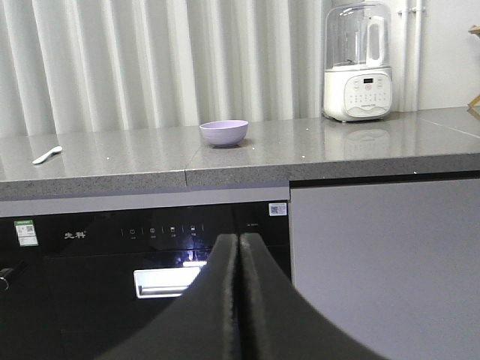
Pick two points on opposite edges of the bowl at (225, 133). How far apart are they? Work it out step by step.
Physical size ≈ 11.4 cm
Edge pixels: (202, 133), (245, 133)
Size in the image = 245 - 202 = 43 px
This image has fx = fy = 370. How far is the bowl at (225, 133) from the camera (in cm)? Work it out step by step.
Depth = focal length * physical size / size in the image = 370 * 11.4 / 43 = 98.1 cm
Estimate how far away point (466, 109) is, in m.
1.295
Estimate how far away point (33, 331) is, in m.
0.944
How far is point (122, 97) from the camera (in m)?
1.408
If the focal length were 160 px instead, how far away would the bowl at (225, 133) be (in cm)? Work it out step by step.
Depth = focal length * physical size / size in the image = 160 * 11.4 / 43 = 42.4 cm
